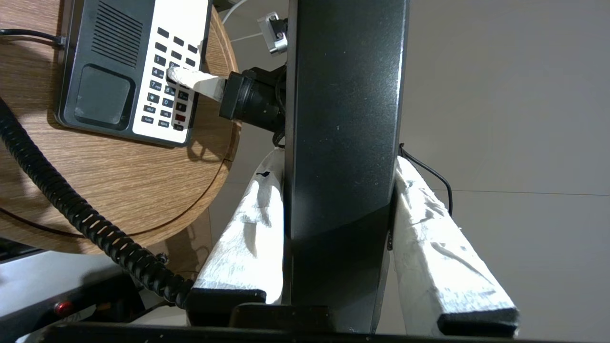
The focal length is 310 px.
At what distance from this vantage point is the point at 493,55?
29.51 inches

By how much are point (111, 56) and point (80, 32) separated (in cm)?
3.4

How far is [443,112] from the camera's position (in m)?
0.816

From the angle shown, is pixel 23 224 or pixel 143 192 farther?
pixel 143 192

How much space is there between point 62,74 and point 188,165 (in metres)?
0.206

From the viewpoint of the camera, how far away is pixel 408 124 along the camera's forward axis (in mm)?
855

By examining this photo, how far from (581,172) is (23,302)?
1.188m

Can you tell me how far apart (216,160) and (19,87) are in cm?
27.3

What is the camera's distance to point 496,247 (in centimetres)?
80.2

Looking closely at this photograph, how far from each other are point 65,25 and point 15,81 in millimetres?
74

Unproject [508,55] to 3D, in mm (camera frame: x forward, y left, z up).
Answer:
(737, -481, 289)

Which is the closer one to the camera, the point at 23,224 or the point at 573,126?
the point at 23,224

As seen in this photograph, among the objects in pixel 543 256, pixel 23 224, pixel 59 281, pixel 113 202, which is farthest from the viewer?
pixel 543 256

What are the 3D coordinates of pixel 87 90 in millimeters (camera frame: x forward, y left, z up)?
(317, 231, 89)

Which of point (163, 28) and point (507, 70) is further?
point (507, 70)

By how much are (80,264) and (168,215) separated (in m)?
0.375

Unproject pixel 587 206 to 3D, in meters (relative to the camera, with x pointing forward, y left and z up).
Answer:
(0.705, -0.642, -0.070)

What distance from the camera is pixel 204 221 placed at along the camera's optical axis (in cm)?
131.5

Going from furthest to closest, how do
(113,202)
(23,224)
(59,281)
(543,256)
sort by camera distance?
(543,256) → (59,281) → (113,202) → (23,224)

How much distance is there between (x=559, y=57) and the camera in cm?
69.7

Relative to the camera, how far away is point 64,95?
0.983ft

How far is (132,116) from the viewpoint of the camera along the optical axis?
36.0 centimetres

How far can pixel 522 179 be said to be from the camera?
2.487 ft
